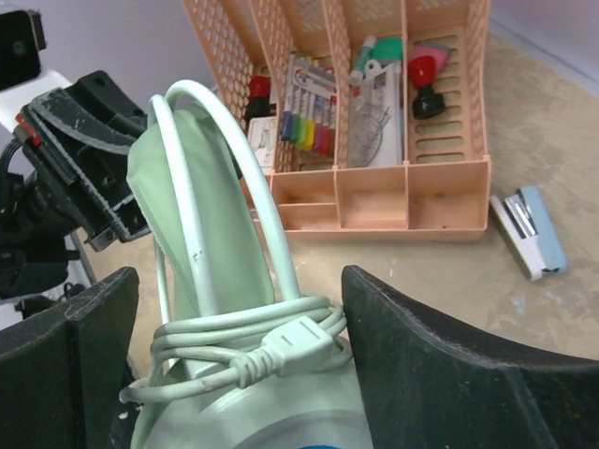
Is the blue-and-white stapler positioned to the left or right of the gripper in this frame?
Right for the blue-and-white stapler.
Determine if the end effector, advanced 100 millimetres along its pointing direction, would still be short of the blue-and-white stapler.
yes
